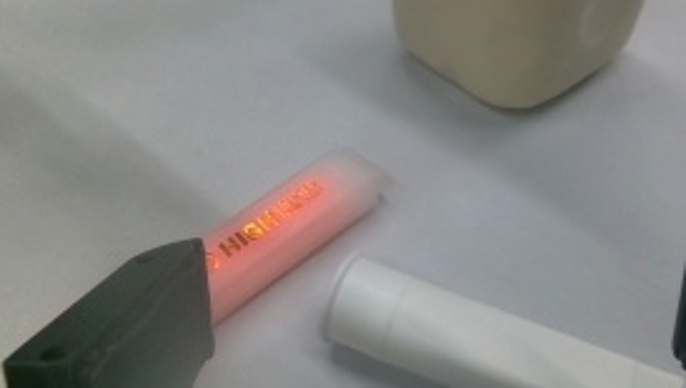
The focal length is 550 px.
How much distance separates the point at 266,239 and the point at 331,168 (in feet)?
0.111

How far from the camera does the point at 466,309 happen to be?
135 millimetres

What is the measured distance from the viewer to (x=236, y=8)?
0.926ft

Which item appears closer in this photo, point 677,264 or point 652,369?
point 652,369

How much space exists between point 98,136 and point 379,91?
11.4 centimetres

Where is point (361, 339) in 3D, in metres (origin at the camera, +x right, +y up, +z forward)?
(0.005, -0.038, 0.139)

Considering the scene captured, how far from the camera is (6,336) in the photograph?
17.1cm

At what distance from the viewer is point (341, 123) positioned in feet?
0.716

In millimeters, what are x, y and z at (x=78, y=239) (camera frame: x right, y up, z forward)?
(-89, -16, 194)

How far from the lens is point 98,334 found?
0.066 meters

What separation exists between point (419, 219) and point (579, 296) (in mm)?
57

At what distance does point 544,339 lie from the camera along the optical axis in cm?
12.8

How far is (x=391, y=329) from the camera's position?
134 mm

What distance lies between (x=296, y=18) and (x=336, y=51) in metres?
0.035

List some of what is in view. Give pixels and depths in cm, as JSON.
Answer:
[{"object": "white rectangular eraser", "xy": [504, 361], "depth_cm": 12.6}]

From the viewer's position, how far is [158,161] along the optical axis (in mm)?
215

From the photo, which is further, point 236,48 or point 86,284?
point 236,48

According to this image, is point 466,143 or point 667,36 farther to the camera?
point 667,36
